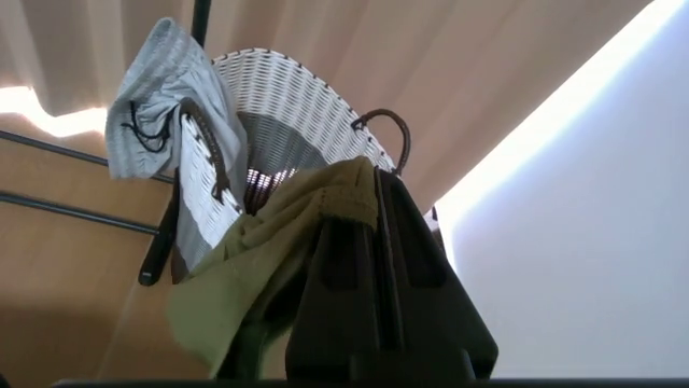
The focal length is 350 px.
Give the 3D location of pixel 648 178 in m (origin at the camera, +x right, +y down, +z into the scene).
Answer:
(0.583, -0.034, 0.675)

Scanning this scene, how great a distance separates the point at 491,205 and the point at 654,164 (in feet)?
1.344

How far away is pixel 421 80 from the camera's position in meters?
0.868

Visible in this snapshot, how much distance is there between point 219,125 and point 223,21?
38.7cm

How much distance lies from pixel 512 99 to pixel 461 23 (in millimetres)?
264

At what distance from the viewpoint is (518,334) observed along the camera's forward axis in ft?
2.729

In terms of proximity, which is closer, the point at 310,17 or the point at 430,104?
the point at 310,17

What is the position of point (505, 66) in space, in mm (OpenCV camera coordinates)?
(380, -306, 831)

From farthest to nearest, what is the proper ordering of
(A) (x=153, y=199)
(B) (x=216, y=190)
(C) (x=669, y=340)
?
(A) (x=153, y=199)
(C) (x=669, y=340)
(B) (x=216, y=190)

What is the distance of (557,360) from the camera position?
0.737 m

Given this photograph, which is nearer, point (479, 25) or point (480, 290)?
point (479, 25)

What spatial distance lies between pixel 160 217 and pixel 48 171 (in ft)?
0.907

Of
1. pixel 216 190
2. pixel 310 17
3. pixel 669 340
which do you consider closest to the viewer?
pixel 216 190

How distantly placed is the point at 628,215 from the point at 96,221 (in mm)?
1139

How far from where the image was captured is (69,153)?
87.9cm

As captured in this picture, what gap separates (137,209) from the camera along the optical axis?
872 mm

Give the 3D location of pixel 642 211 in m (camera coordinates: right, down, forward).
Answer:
(0.566, 0.029, 0.669)

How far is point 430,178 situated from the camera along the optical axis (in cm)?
115.3

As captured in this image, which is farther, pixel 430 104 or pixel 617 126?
pixel 430 104

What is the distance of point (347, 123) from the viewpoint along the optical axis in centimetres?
70.7

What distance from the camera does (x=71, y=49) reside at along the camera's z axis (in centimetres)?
79.1

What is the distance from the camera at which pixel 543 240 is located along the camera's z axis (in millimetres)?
849

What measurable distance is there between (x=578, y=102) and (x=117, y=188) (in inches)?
45.74
